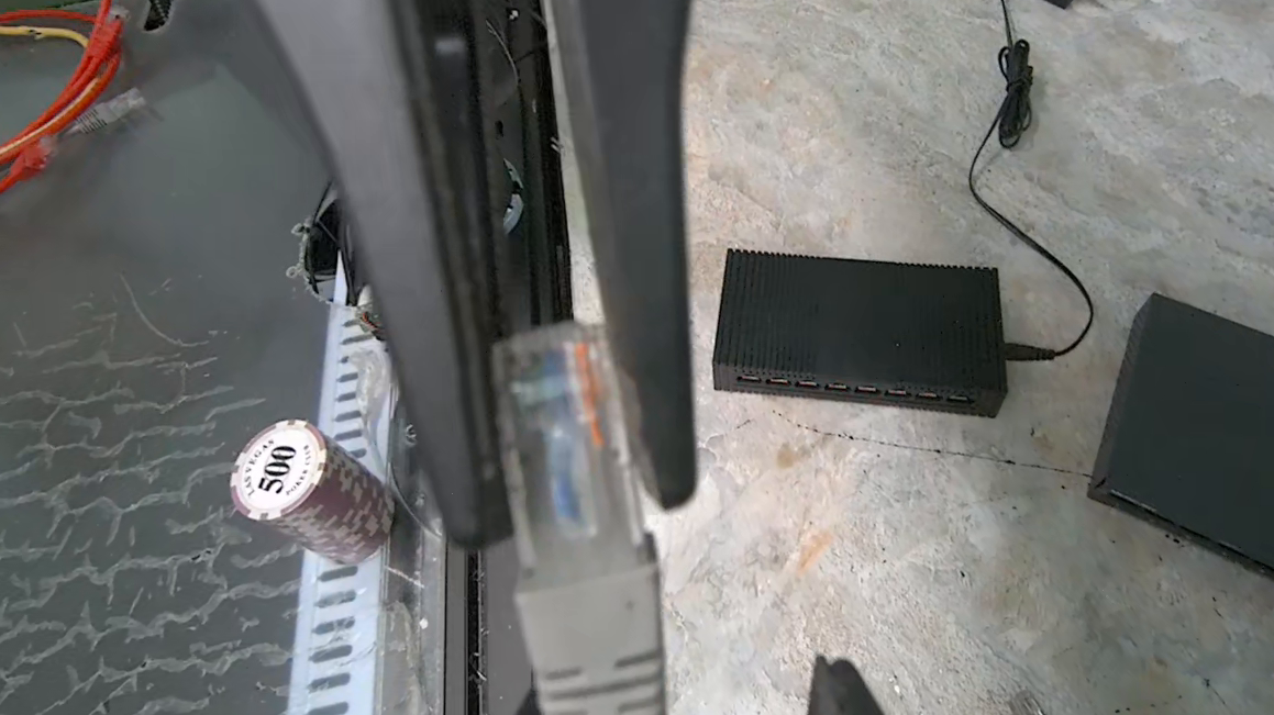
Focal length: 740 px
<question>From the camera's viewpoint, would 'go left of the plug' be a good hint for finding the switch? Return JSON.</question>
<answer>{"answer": "no"}</answer>
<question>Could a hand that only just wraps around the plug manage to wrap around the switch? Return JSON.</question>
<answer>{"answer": "no"}</answer>
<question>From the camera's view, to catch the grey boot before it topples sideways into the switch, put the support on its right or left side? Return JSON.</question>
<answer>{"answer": "right"}</answer>
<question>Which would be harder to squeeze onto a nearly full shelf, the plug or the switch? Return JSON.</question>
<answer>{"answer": "the switch"}</answer>
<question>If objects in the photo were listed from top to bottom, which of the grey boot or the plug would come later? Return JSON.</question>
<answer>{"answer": "the grey boot"}</answer>
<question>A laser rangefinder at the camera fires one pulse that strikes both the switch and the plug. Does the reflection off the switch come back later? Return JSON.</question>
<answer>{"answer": "yes"}</answer>
